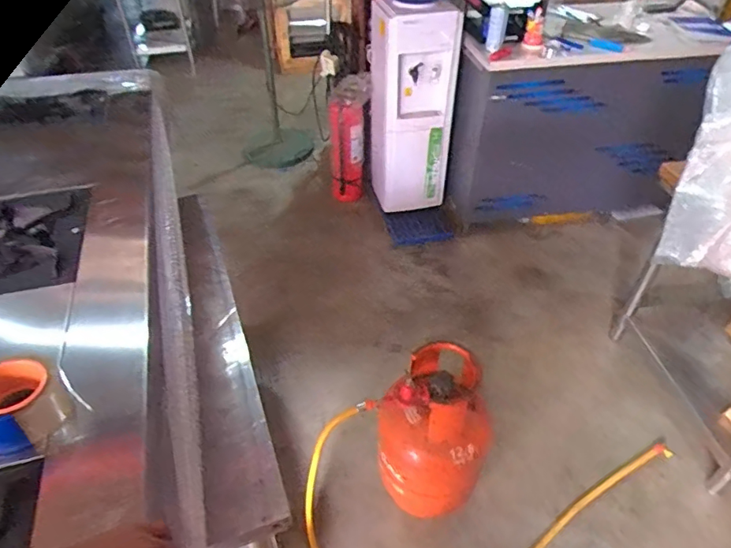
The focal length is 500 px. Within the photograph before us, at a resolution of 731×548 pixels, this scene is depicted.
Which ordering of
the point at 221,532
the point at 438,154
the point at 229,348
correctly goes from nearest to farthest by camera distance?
the point at 221,532, the point at 229,348, the point at 438,154

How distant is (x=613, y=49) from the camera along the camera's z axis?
212.5 centimetres

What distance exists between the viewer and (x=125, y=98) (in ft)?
5.21

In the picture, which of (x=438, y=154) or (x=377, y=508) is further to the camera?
(x=438, y=154)

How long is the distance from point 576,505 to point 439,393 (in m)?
0.71

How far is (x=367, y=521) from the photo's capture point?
5.391ft

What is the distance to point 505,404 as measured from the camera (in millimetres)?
1960

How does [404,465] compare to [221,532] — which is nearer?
[221,532]

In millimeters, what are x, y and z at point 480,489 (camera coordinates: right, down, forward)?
(392, 733, 1702)

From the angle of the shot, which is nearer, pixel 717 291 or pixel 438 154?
pixel 717 291

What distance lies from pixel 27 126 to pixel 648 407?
8.123 feet

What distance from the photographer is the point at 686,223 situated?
1199 mm

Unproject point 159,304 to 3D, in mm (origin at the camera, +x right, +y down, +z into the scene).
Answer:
(-330, 49, 797)

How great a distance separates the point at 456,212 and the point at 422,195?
0.785ft

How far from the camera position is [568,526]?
1554 mm

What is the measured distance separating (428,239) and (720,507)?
1.76 meters

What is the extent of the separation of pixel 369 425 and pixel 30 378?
4.573 ft

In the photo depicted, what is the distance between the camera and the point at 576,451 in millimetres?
1844

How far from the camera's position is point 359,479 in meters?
1.74

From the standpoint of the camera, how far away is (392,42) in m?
2.14

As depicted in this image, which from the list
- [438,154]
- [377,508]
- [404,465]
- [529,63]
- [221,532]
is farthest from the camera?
[438,154]

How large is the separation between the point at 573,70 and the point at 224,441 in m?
2.13

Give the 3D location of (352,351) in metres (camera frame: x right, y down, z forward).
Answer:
(-0.060, 0.344, 2.224)
